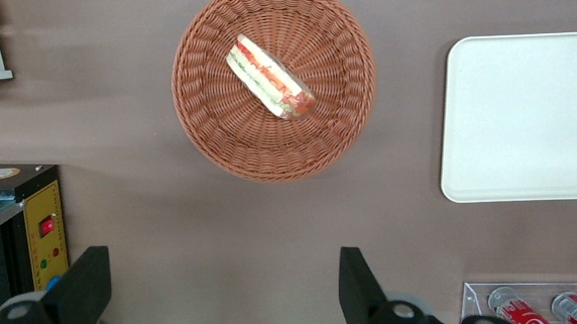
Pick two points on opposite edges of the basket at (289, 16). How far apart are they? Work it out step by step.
True span ≈ 29.1 cm
Edge pixels: (172, 80), (374, 80)
Span in pixels = 374 - 172 = 202 px
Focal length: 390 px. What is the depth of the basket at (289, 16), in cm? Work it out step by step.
Depth = focal length × true span / span in pixels = 390 × 29.1 / 202 = 56.2 cm
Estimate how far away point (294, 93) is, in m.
0.496
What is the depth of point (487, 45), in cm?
59.3
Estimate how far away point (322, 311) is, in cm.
70.0
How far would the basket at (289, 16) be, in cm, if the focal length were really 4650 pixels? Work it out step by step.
Depth = focal length × true span / span in pixels = 4650 × 29.1 / 202 = 669.9 cm
